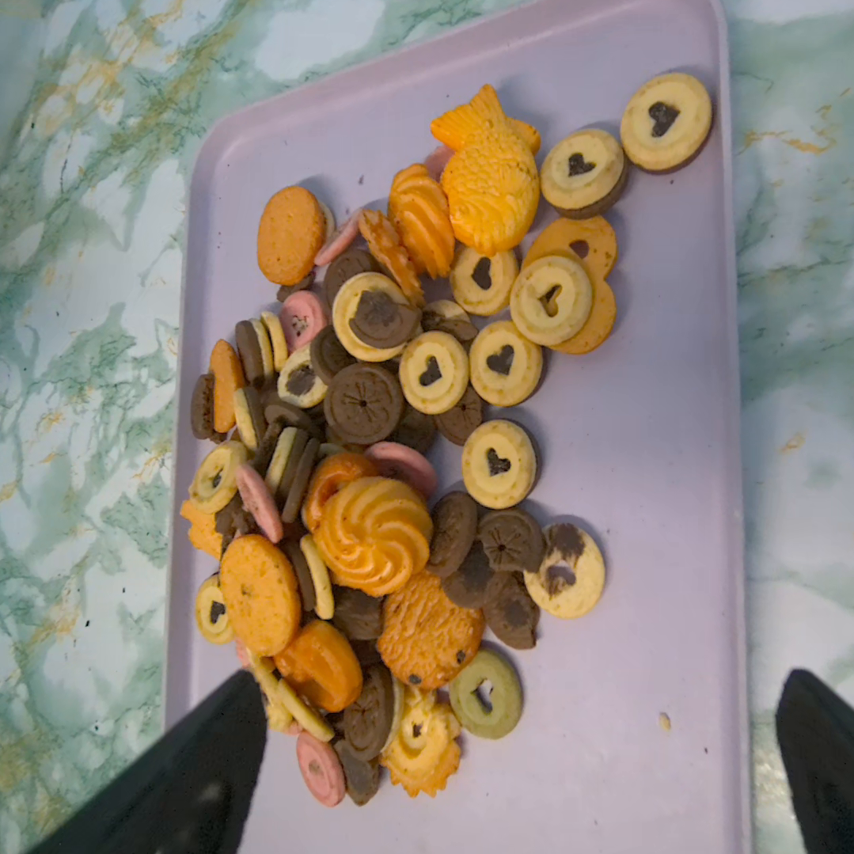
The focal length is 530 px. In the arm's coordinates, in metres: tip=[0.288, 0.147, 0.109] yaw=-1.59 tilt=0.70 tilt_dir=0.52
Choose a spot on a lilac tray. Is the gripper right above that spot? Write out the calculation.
Lilac tray: pixel (605, 796)
Where the gripper would land: (621, 592)
Offset right in the picture ≈ -0.007 m
Offset up in the picture ≈ -0.064 m
Picture right, in the arm's axes = (cos(yaw), sin(yaw)) = (cos(-1.59), sin(-1.59)) = (-0.019, -1.000)
Picture up, in the arm's axes = (-sin(yaw), cos(yaw)) = (1.000, -0.019)
Move = offset right × picture right + offset up × picture up = -0.007 × (-0.019, -1.000) + (-0.064) × (1.000, -0.019) = (-0.064, 0.008) m
Target = tip + move = (0.288, 0.147) + (-0.064, 0.008) = (0.224, 0.155) m
Length of the move = √((-0.064)² + 0.008²) = 0.064 m
Lined up (within 0.02 m)? 0.064 ≥ 0.02, so no
